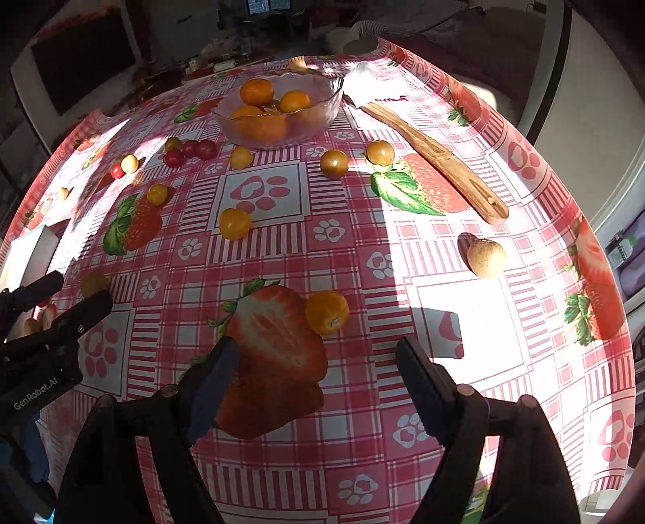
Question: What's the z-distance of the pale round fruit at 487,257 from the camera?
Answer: Approx. 118 millimetres.

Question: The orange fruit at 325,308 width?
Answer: Approx. 21 millimetres.

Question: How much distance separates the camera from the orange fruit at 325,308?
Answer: Approx. 115 millimetres.

